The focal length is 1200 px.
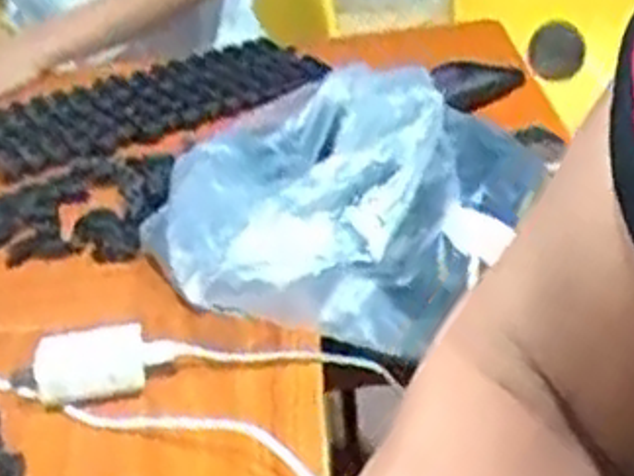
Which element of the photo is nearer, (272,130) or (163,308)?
(163,308)

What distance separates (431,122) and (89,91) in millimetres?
545

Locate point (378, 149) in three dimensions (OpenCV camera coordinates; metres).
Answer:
(0.033, -0.047, 0.643)

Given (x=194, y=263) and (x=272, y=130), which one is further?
(x=272, y=130)

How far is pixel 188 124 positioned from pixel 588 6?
105.5 centimetres

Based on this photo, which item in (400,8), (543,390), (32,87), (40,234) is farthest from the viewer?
(400,8)

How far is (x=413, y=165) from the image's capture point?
0.645m

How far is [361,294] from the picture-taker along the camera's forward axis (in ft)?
2.198

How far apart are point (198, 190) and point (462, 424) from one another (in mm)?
403

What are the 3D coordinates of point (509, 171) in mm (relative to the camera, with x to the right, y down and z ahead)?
(126, -43, 776)

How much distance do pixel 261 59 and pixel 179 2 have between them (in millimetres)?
197

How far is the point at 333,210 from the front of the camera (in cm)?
63.3

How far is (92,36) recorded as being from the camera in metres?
1.245

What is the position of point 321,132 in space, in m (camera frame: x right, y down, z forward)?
(0.003, -0.072, 0.822)

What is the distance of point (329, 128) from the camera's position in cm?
82.1

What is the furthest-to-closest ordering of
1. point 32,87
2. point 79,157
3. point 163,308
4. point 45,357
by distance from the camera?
point 32,87 → point 79,157 → point 163,308 → point 45,357

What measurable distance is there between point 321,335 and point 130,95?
1.604 ft

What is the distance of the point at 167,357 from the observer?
649 millimetres

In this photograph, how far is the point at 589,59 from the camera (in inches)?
72.51

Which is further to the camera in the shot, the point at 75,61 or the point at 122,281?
the point at 75,61

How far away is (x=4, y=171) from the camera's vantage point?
946 mm

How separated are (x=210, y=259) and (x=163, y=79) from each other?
501mm

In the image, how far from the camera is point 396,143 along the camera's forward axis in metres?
0.645
